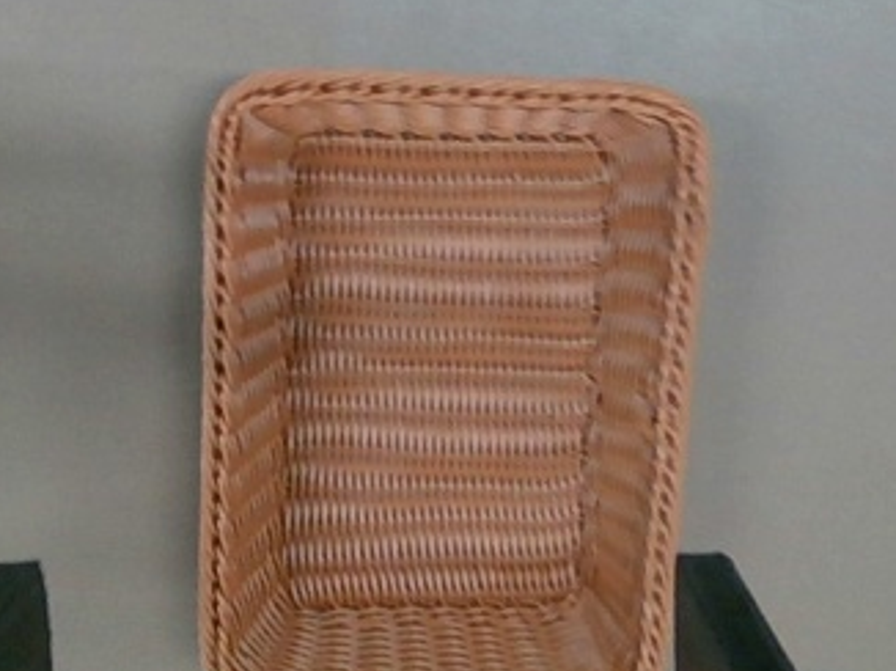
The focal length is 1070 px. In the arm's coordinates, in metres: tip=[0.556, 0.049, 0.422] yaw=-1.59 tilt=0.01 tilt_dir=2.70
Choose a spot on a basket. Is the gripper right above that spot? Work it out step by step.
Basket: at (452, 391)
Going straight down, the gripper lands at: (408, 202)
Gap right in the picture ≈ 0.022 m
Gap up in the picture ≈ -0.108 m
Picture right, in the arm's axes = (cos(yaw), sin(yaw)) = (cos(-1.59), sin(-1.59)) = (-0.019, -1.000)
Picture up, in the arm's axes = (-sin(yaw), cos(yaw)) = (1.000, -0.019)
Move = gap right × picture right + gap up × picture up = 0.022 × (-0.019, -1.000) + (-0.108) × (1.000, -0.019) = (-0.108, -0.020) m
Target = tip + move = (0.556, 0.049) + (-0.108, -0.020) = (0.448, 0.029) m
Distance to move = √((-0.108)² + (-0.020)²) = 0.110 m
Lined up (within 0.02 m)? 0.110 ≥ 0.02, so no
